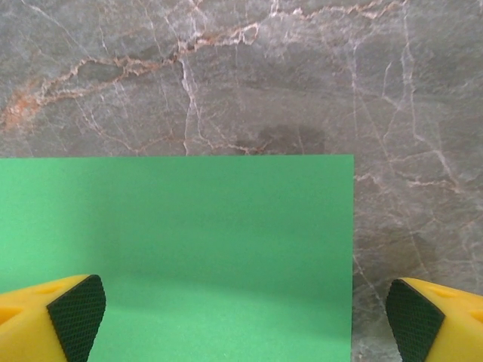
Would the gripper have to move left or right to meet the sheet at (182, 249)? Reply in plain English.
Pretty sure it's left.
